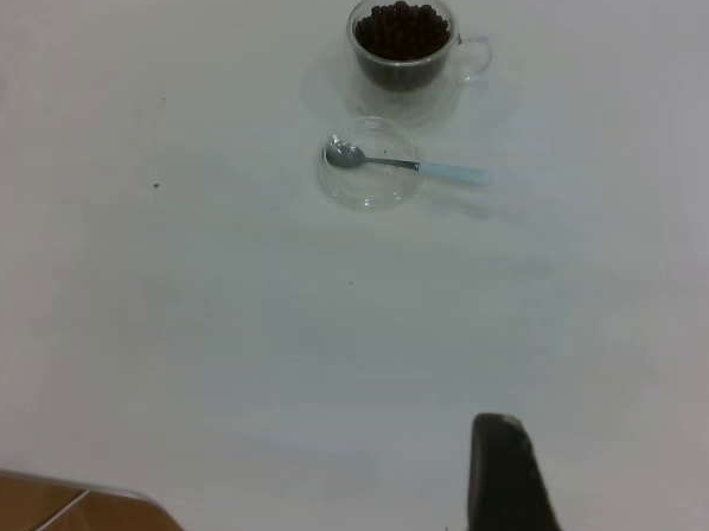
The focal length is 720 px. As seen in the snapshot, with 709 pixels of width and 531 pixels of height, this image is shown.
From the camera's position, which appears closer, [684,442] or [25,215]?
[684,442]

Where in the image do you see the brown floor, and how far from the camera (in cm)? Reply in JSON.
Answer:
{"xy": [48, 511], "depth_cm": 45.7}

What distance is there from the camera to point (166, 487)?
18.04 inches

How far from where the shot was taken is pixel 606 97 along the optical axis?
618 mm

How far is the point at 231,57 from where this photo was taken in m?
0.653

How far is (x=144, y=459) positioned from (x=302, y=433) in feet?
0.339

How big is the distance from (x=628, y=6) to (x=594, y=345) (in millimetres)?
354

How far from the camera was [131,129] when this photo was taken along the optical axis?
0.611 m

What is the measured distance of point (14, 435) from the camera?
47.7 cm

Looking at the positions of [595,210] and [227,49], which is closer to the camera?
[595,210]

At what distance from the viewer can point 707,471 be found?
45.7 centimetres

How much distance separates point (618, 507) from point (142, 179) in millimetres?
421

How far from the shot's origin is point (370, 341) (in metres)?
0.507

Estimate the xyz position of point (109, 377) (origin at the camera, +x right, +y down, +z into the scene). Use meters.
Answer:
(-0.168, 0.077, 0.497)

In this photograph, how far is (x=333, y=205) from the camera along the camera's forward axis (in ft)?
1.862

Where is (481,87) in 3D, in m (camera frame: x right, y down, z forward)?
(0.110, -0.155, 0.629)

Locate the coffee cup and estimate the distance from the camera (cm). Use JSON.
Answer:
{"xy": [403, 42], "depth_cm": 57.9}

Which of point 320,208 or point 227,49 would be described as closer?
point 320,208

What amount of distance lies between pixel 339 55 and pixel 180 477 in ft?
1.278
